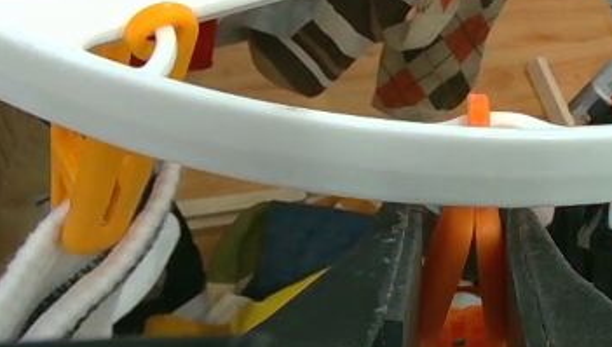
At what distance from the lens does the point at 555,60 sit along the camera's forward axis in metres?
0.859

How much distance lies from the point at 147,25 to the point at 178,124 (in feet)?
0.085

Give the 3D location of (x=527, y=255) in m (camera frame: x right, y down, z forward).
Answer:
(0.032, 0.012, 0.107)

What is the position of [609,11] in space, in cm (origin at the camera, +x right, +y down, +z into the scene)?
(40.4, -21.7, 94.3)

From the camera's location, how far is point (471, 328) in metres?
0.132

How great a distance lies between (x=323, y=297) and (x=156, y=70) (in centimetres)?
5.2

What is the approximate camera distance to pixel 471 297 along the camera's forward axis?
134 mm

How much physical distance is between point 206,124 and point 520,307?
0.170ft

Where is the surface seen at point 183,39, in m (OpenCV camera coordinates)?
(-0.020, -0.023, 0.136)

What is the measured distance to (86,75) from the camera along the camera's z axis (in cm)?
11.7

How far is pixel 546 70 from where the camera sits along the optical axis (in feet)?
2.658

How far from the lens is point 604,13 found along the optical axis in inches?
36.84

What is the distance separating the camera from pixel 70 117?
0.122m

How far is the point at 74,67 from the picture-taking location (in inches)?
4.63

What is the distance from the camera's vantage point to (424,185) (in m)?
0.112
